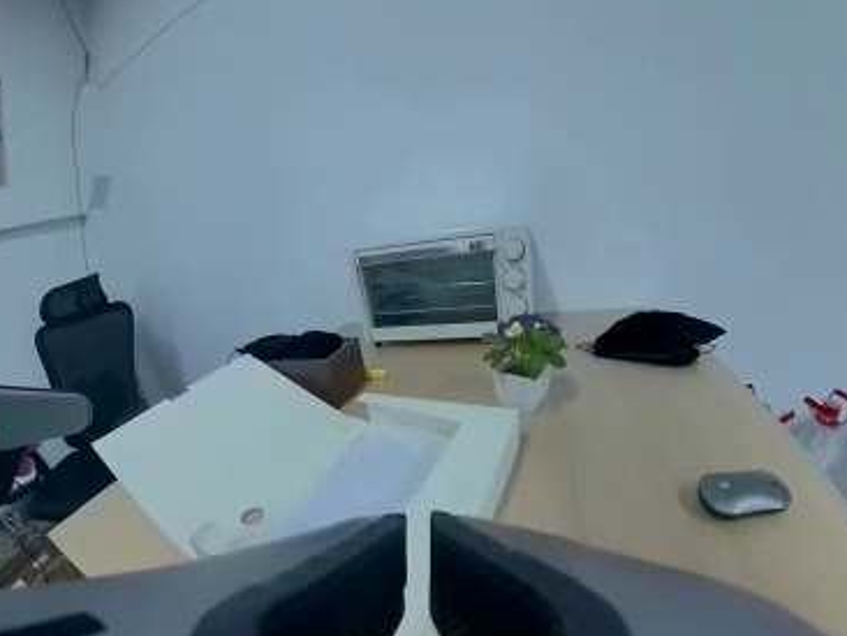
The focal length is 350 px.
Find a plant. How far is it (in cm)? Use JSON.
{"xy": [528, 345], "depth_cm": 46.6}
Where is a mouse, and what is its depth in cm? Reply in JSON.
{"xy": [730, 493], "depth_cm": 26.3}
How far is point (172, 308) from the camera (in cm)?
142.6
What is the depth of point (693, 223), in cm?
77.5
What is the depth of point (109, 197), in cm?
131.5
